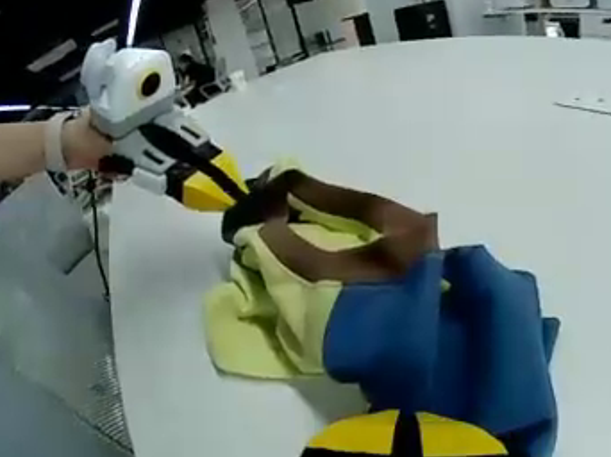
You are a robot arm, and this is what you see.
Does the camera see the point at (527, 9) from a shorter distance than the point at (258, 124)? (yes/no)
no
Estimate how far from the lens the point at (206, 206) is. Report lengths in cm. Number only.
31.4
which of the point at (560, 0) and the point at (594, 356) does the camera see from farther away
point at (560, 0)
